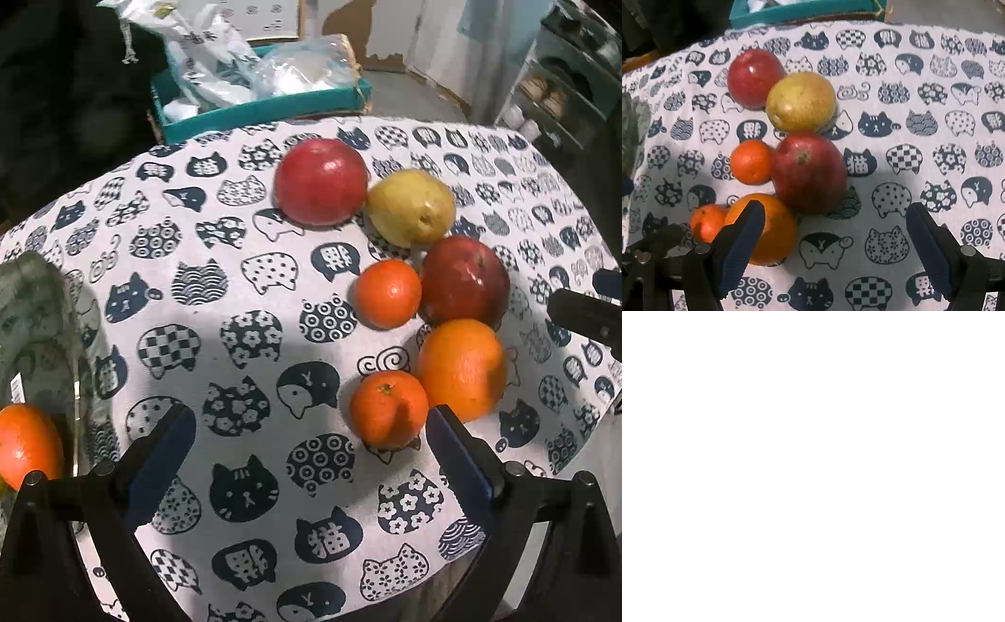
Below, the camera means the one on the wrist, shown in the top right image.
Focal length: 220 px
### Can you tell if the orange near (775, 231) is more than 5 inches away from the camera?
Yes.

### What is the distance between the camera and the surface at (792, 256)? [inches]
8

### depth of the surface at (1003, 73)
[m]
0.22

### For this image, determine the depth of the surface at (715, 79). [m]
0.29

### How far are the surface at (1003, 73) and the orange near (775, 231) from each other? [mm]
362

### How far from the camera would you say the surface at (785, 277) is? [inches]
7

